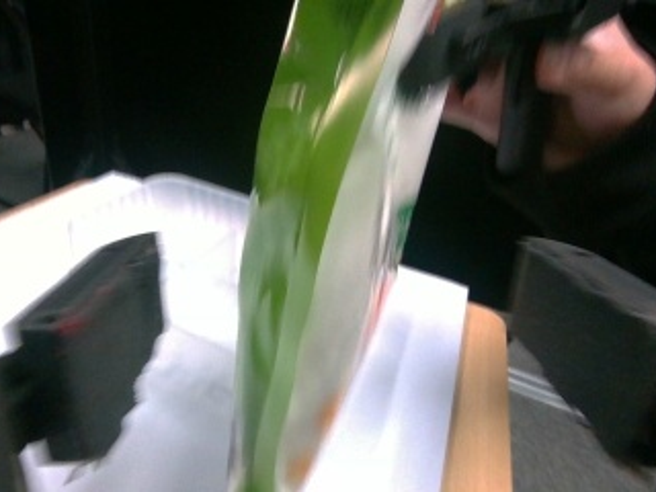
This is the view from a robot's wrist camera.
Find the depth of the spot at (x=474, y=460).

33.9 cm.

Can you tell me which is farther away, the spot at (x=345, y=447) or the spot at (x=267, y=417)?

The spot at (x=345, y=447).

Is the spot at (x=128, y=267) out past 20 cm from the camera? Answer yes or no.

No.

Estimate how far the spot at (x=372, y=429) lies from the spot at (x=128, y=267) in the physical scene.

29.2 cm.

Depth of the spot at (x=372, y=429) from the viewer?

33.1 cm.

